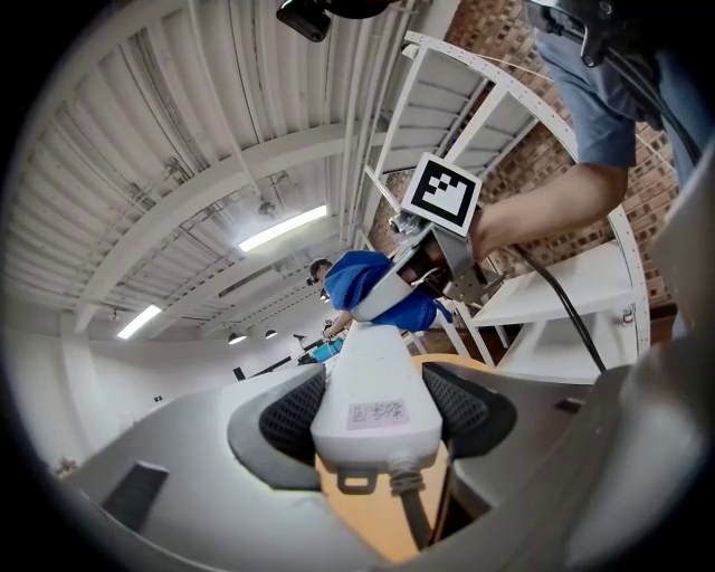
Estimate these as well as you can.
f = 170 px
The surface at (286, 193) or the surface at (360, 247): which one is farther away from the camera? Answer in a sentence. The surface at (360, 247) is deeper.
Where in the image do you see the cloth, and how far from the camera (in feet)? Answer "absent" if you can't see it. (369, 287), 0.6 feet
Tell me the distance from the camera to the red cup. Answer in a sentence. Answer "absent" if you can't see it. absent
